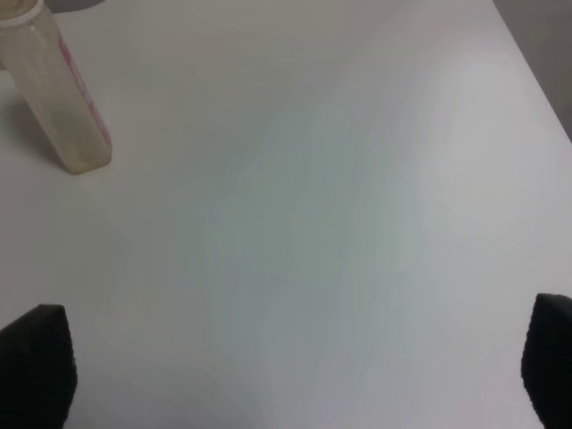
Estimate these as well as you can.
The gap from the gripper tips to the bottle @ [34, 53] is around 12.3 in.
